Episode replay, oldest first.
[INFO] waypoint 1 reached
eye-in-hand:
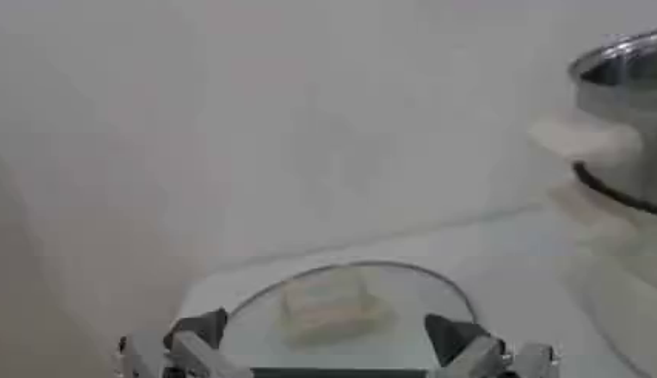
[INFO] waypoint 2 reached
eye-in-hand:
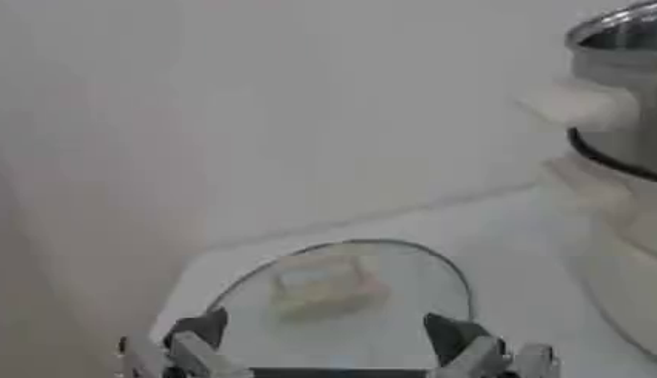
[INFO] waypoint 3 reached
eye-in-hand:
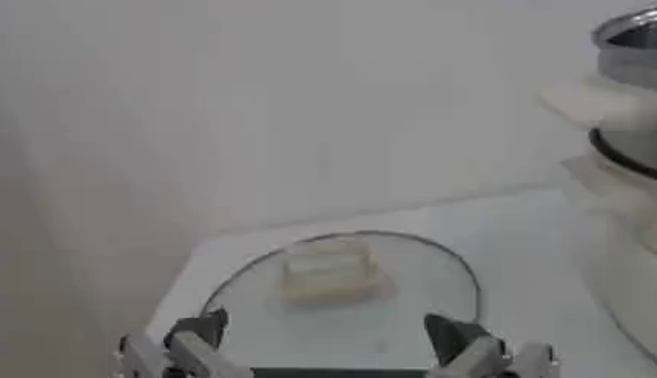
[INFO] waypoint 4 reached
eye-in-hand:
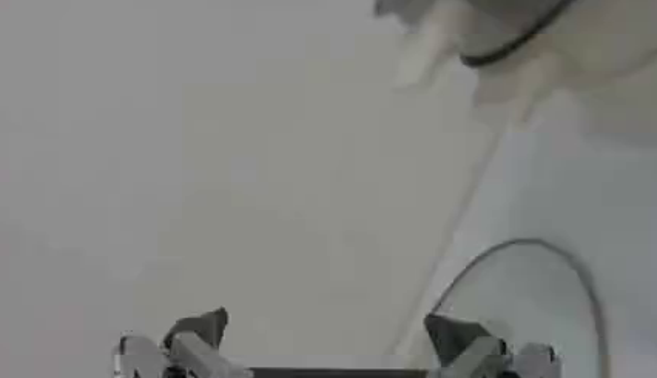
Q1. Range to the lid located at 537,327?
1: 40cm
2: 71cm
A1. 1

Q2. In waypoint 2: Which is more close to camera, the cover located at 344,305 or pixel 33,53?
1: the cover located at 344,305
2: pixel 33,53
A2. 1

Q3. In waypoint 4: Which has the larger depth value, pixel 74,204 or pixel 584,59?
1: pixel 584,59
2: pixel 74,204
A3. 2

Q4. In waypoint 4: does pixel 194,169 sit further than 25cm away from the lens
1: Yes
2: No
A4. 1

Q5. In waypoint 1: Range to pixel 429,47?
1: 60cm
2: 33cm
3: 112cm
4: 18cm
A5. 1

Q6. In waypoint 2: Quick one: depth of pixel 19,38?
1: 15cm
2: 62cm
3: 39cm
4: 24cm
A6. 2

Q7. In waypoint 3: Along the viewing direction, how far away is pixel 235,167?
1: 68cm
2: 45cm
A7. 1

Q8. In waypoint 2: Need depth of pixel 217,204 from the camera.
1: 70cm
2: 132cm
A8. 1

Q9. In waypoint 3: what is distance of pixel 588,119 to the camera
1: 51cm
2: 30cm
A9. 2

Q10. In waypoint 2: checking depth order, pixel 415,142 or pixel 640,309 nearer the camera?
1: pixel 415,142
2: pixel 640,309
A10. 2

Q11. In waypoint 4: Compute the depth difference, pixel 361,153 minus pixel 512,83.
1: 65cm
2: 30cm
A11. 2

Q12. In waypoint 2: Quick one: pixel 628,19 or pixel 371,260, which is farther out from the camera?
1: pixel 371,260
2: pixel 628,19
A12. 1

